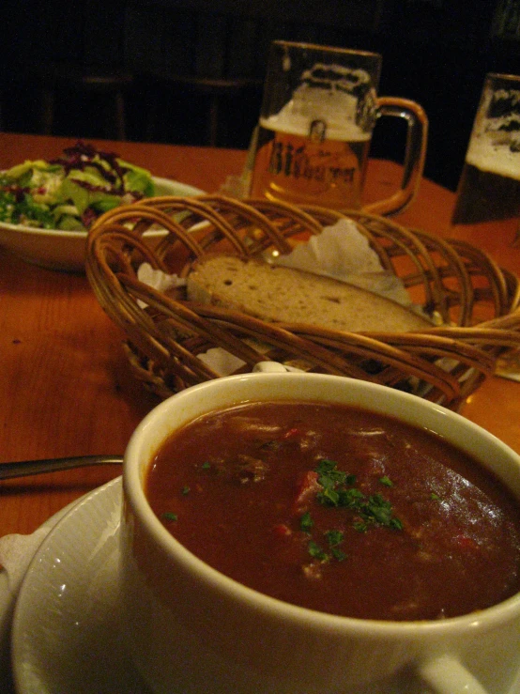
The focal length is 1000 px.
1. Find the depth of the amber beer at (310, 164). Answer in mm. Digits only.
710
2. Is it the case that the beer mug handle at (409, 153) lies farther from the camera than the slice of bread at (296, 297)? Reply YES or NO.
YES
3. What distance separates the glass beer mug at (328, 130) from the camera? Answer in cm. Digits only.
70.7
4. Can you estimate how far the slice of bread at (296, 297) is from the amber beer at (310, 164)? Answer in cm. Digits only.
14.6
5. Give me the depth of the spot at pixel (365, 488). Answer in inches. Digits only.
16.4
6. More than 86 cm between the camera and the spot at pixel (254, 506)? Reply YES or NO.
NO
